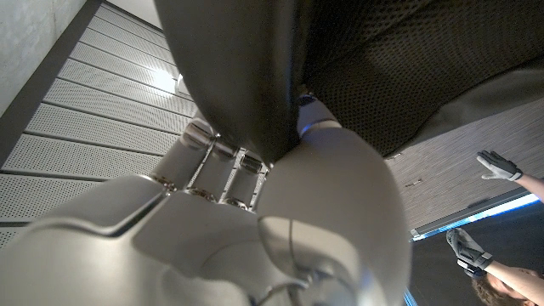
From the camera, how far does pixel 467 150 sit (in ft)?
5.535

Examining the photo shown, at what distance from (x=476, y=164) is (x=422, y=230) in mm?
714

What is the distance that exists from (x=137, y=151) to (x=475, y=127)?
2.681m

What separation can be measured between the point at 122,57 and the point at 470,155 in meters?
3.016

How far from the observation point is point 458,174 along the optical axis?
1.708 meters

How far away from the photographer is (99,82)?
4.073 ft

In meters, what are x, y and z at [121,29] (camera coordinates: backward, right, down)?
(-1.639, -1.280, -1.031)

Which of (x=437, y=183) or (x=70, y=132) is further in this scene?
(x=437, y=183)

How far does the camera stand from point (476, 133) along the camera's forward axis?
1654 millimetres

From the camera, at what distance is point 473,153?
1.649 metres

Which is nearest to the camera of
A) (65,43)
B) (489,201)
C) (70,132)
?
(70,132)

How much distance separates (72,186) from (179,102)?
2.959 feet

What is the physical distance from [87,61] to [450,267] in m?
3.256

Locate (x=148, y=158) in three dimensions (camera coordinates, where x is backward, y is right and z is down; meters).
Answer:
(-1.149, -0.731, 0.005)

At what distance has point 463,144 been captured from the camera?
1710 millimetres

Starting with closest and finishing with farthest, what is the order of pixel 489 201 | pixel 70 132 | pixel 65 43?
pixel 70 132
pixel 65 43
pixel 489 201

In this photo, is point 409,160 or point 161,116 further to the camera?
point 409,160

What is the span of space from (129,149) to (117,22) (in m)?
1.292

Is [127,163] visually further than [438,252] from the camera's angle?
No

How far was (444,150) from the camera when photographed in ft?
5.935

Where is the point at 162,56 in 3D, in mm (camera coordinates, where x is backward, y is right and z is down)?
(-1769, -990, -877)

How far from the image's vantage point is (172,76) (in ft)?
5.559

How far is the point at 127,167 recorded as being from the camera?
3.465 ft
